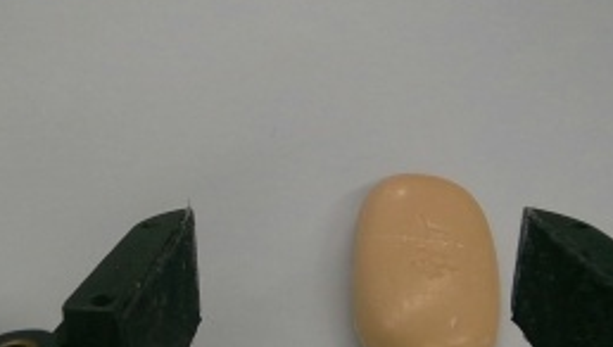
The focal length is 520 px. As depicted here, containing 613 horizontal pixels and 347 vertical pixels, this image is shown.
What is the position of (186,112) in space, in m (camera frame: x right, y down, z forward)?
(-0.062, -0.031, 0.269)

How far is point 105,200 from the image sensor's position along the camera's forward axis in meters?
0.226

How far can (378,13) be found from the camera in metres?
0.349

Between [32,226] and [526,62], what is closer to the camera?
[32,226]

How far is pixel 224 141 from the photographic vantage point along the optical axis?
25.7cm

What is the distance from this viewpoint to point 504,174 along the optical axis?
0.257 meters

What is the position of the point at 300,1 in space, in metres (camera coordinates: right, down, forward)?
(-0.004, -0.114, 0.351)

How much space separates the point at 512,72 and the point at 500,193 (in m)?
0.102

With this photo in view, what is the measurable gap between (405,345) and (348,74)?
17.4 cm

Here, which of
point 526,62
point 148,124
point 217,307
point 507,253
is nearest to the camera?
point 217,307

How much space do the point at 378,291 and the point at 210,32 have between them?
205 millimetres

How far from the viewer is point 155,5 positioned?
0.334 metres

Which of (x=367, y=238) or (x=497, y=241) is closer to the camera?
(x=367, y=238)

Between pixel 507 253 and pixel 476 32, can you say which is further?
pixel 476 32

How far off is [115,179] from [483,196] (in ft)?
0.567

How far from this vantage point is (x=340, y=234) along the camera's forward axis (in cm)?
22.4

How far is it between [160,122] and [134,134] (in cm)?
1.5

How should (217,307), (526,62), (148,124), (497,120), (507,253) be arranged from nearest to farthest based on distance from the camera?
(217,307) < (507,253) < (148,124) < (497,120) < (526,62)

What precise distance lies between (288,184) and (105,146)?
9.1cm

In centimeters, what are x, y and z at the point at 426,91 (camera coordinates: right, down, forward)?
(6.8, -4.6, 29.6)

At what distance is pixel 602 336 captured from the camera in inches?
2.86

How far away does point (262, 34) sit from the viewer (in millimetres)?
322

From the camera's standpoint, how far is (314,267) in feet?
0.696
